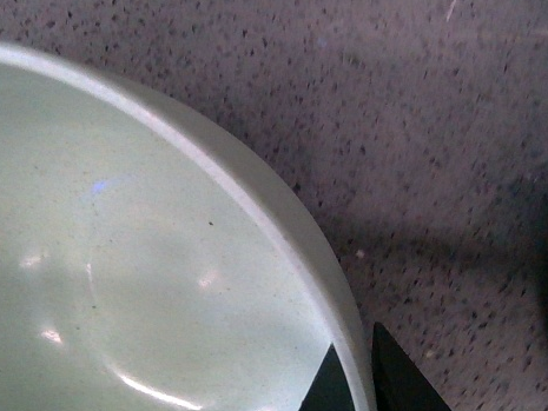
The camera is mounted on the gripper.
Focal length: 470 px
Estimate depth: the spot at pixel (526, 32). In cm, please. Estimated at 17.5 cm.
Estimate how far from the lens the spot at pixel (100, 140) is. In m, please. Its depth is about 0.119 m.
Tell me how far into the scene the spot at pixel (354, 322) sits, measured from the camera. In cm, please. Looks like 7.8 cm.
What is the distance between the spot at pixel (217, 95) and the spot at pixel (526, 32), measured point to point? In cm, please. I get 12.0 cm.
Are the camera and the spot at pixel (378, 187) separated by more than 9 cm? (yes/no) Yes.
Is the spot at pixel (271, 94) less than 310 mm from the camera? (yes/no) Yes.
